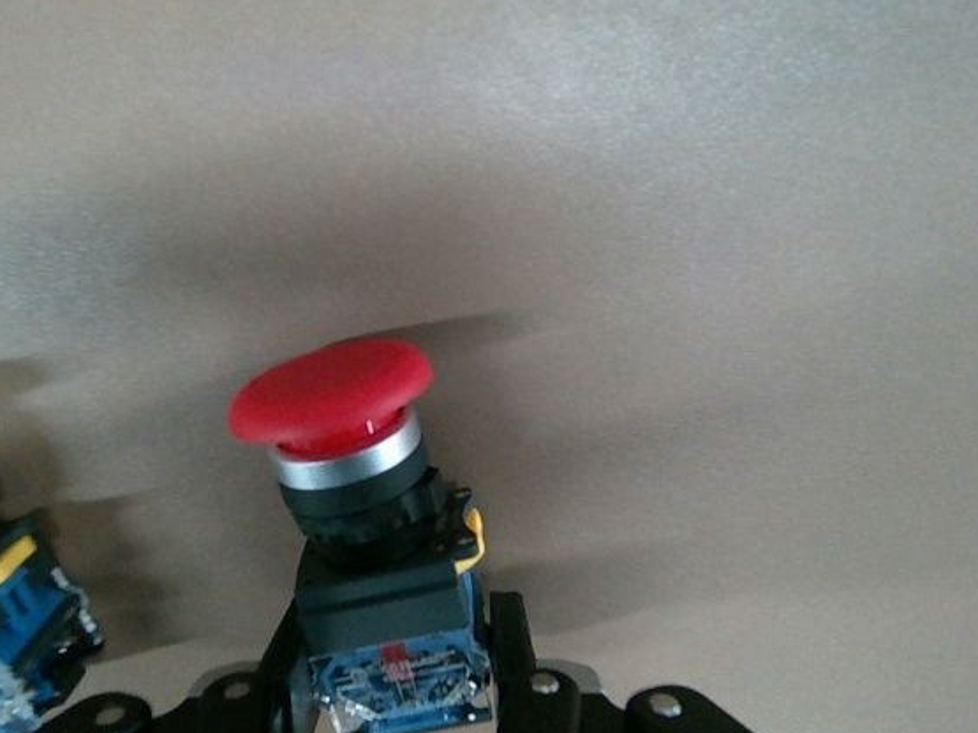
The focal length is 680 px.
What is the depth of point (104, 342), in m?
0.15
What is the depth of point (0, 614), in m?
0.15
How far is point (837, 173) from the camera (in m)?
0.14
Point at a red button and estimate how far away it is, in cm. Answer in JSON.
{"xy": [332, 402], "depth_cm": 12.4}
